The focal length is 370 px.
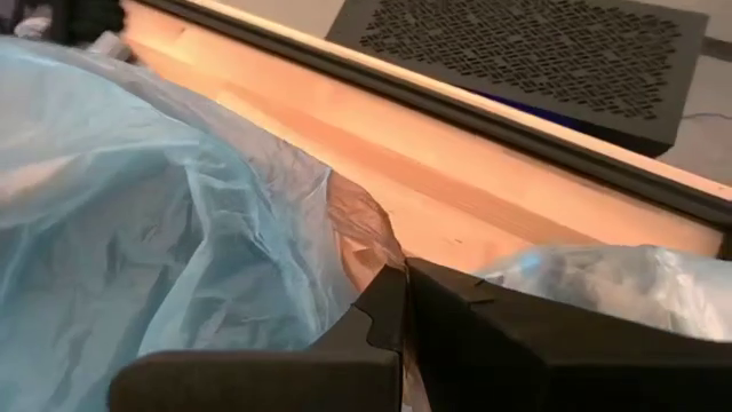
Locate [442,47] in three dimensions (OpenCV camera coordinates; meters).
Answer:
(0.129, -0.280, 0.642)

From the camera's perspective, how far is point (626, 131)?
1.810ft

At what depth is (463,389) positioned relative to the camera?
2.55 inches

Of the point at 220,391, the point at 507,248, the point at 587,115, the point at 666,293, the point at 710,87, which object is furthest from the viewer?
the point at 710,87

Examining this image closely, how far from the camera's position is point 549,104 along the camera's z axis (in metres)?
0.582

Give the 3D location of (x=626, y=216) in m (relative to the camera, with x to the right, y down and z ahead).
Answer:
(0.237, 0.008, 0.338)

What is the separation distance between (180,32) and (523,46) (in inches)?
20.79

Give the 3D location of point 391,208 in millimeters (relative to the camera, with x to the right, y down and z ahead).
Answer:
(24, 0, 375)

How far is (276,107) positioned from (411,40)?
340 millimetres

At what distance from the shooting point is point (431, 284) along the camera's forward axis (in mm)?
78

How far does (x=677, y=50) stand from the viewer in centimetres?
57.4

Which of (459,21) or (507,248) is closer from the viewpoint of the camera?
(507,248)

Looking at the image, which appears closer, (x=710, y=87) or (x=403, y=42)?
(x=403, y=42)

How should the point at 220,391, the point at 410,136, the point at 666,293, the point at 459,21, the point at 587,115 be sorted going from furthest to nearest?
the point at 459,21, the point at 587,115, the point at 410,136, the point at 666,293, the point at 220,391

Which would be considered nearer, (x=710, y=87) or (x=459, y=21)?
(x=459, y=21)

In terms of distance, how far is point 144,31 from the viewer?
1.638 ft

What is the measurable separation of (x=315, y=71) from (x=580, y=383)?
44.5cm

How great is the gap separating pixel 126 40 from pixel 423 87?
414 millimetres

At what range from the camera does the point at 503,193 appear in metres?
0.362

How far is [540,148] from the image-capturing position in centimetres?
36.0

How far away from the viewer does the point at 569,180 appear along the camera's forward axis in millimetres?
355

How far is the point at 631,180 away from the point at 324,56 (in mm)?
342

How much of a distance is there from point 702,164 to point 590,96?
2.455ft
